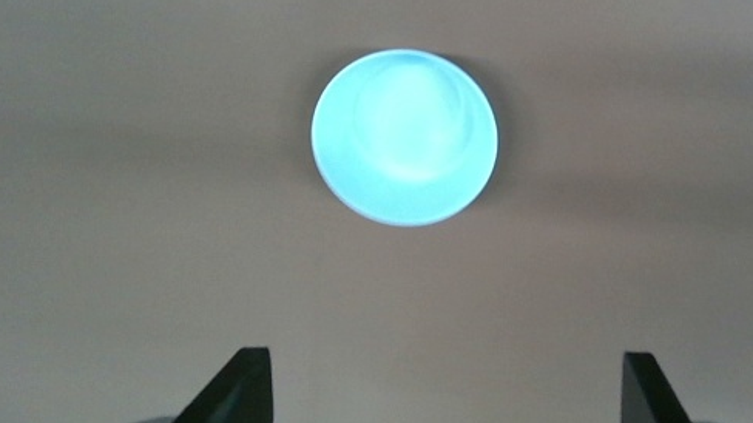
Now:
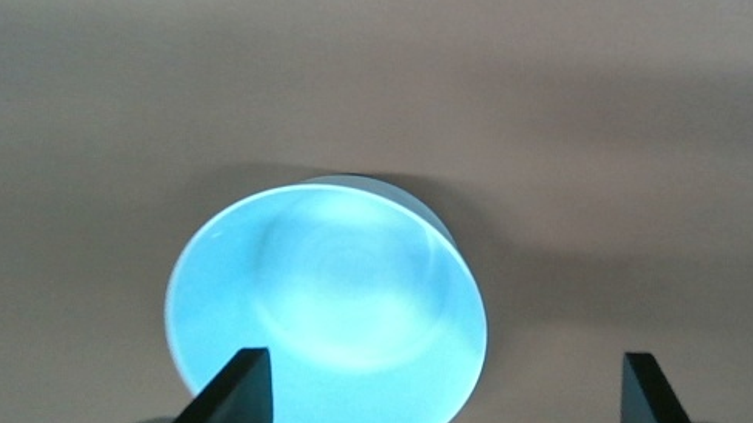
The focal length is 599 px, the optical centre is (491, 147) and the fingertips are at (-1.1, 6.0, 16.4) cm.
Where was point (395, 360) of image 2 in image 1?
[439, 174]
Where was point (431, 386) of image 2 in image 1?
[461, 185]
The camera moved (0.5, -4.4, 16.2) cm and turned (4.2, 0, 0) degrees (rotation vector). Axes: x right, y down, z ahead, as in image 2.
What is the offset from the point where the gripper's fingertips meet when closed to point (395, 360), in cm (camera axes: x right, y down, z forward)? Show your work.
Same point in image 1: (439, 174)
Lens distortion: small
Corrected for the turn = (439, 174) rotated by (-4.2, 0, 0) degrees = (439, 218)
Disparity in y = 218 − 360 = -142 px
Pixels from centre = 218 − 147 = 71 px
Depth = (focal length × move down − pixels from centre × move ahead) ÷ disparity = (599 × (-4.4) − 71 × 16.2) ÷ (-142) = (-2635.6 − 1150.2) ÷ (-142) = -3785.8 ÷ (-142) = 26.7 cm
Right of the camera = (x − centre x) × depth ÷ focal length = (395 − 491) × 26.7 ÷ 599 = -4.3 cm
Down from the camera = (y − centre y) × depth ÷ focal length = (360 − 147) × 26.7 ÷ 599 = 9.5 cm
From the fingertips = (right, down, depth) − fingertips = (-4.3, 9.5, 26.7) − (-1.1, 6.0, 16.4) = (-3.2, 3.5, 10.3) cm
If I closed now, would that point be between the fingertips? no
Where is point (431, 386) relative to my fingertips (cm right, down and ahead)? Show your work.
Same point in image 1: (461, 185)
Lens distortion: small
Corrected for the turn = (461, 185) rotated by (-4.2, 0, 0) degrees = (461, 229)
Disparity in y = 229 − 386 = -157 px
Pixels from centre = 229 − 147 = 82 px
Depth = (focal length × move down − pixels from centre × move ahead) ÷ disparity = (599 × (-4.4) − 82 × 16.2) ÷ (-157) = (-2635.6 − 1328.4) ÷ (-157) = -3964 ÷ (-157) = 25.2 cm
Right of the camera = (x − centre x) × depth ÷ focal length = (431 − 491) × 25.2 ÷ 599 = -2.5 cm
Down from the camera = (y − centre y) × depth ÷ focal length = (386 − 147) × 25.2 ÷ 599 = 10.1 cm
From the fingertips = (right, down, depth) − fingertips = (-2.5, 10.1, 25.2) − (-1.1, 6.0, 16.4) = (-1.4, 4.1, 8.8) cm
If I closed now, would that point be between the fingertips? no
